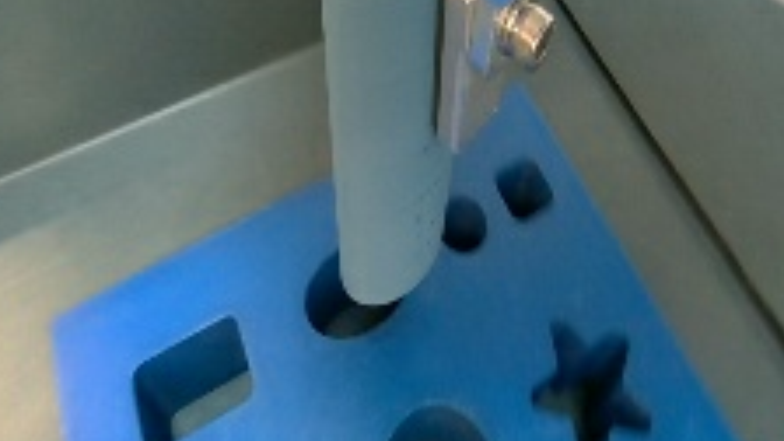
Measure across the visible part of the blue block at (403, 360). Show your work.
True size ≈ 25.0 cm
Opposite edges: (57, 360), (684, 360)
Apparent size = 684 − 57 = 627 px
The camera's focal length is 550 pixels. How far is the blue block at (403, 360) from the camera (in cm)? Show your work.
Distance from the camera = focal length × true size ÷ apparent size = 550 × 25.0 ÷ 627 = 21.9 cm
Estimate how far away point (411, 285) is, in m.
0.18
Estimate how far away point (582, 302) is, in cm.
22.8
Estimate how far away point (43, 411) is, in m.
0.26
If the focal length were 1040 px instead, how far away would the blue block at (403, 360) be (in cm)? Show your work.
Distance from the camera = focal length × true size ÷ apparent size = 1040 × 25.0 ÷ 627 = 41.5 cm
